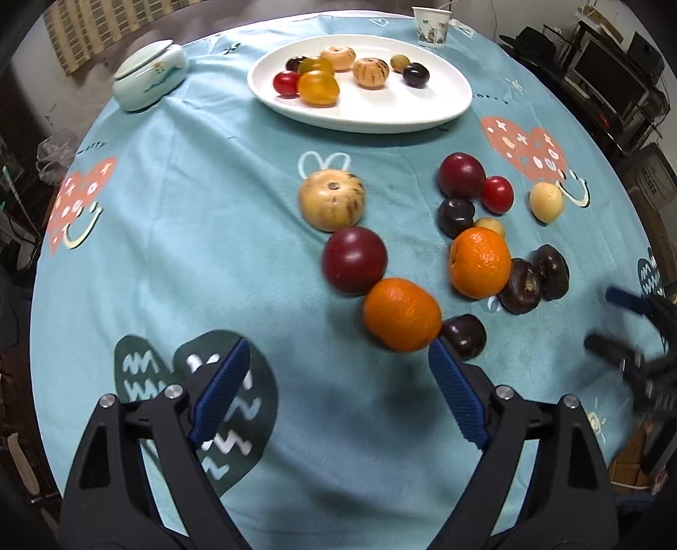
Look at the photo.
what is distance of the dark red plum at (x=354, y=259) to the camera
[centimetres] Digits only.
14.1

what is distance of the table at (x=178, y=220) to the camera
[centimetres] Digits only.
18.3

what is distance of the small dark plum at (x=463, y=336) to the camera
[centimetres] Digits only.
13.5

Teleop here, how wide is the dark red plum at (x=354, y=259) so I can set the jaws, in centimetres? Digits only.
3.8

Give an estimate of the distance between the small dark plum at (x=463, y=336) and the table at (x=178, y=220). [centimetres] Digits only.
22.5

